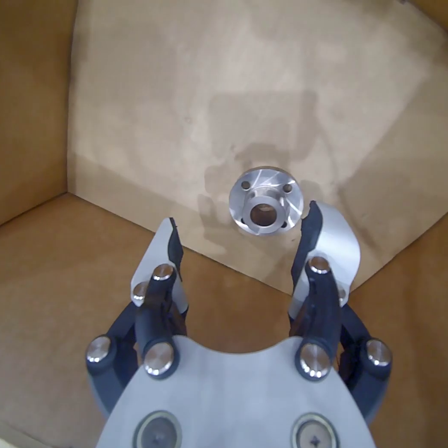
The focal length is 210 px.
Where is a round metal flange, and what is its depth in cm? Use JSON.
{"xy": [266, 198], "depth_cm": 13.7}
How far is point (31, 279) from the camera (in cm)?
12.4
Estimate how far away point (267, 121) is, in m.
0.133
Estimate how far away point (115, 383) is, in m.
0.061
